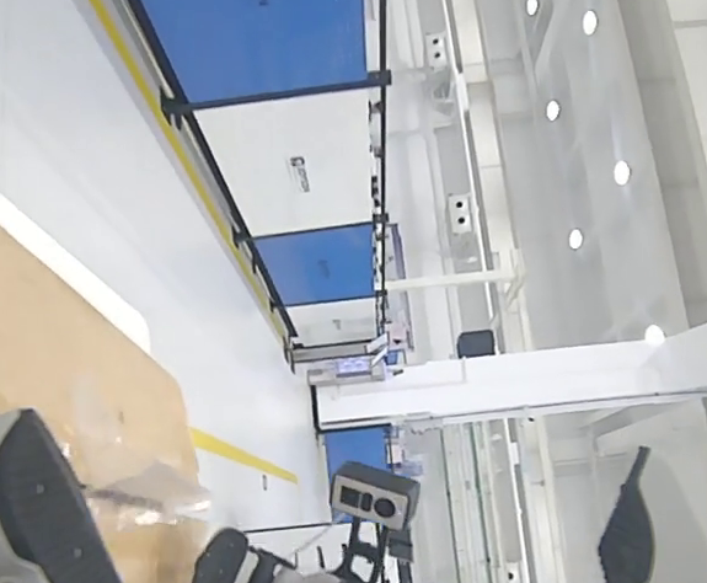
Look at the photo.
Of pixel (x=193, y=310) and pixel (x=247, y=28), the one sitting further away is pixel (x=193, y=310).
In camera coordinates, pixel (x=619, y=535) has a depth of 0.10 metres.
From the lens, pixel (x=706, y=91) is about 5.50 metres away.
